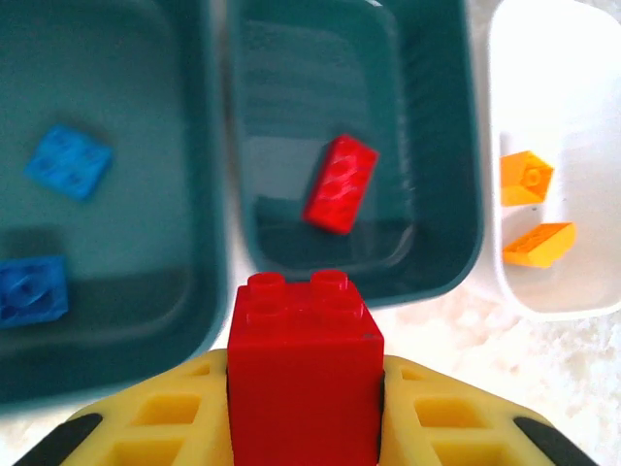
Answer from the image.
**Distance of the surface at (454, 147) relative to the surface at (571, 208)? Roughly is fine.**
About 18 centimetres.

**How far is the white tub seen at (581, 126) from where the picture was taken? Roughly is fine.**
Roughly 35 centimetres.

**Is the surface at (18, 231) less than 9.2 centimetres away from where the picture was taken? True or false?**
False

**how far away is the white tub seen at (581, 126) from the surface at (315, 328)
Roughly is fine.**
I get 39 centimetres.

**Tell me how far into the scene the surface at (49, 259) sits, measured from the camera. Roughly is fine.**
20 centimetres, roughly.

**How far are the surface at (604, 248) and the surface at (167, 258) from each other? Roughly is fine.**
Close to 36 centimetres.

